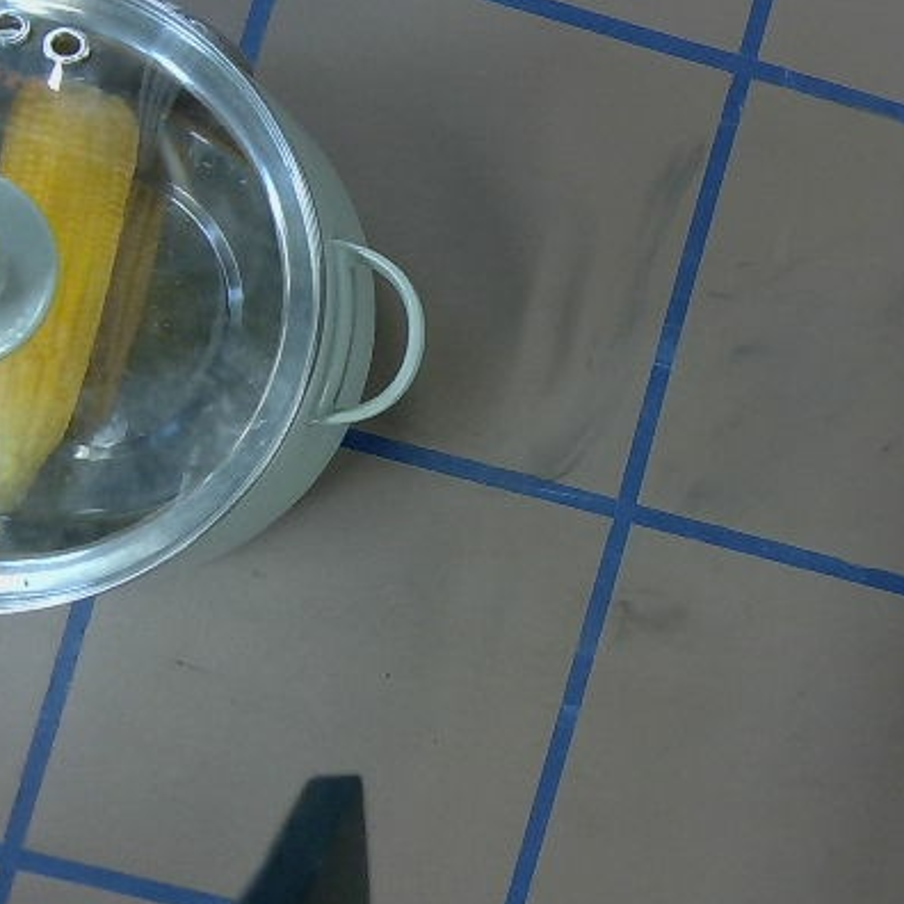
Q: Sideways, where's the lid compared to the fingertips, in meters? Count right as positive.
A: -0.220
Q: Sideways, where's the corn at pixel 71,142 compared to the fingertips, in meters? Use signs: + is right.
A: -0.227
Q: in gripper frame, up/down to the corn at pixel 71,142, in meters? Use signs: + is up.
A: 0.137
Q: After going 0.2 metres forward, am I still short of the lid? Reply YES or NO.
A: YES
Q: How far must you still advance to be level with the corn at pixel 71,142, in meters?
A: 0.281
